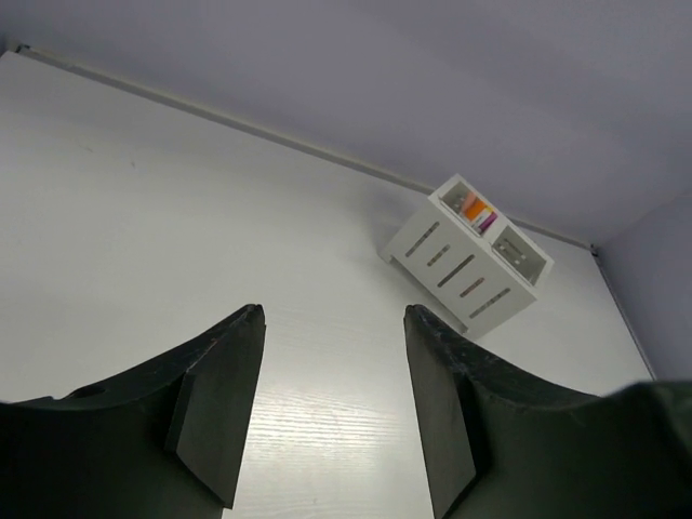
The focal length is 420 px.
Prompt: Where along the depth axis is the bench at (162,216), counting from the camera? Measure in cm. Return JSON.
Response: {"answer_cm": 49.9}

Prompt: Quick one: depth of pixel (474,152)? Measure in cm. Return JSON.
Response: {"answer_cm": 76.8}

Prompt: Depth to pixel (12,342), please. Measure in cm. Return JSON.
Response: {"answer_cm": 36.0}

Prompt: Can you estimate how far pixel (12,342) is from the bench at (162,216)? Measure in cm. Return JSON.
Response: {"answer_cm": 19.8}

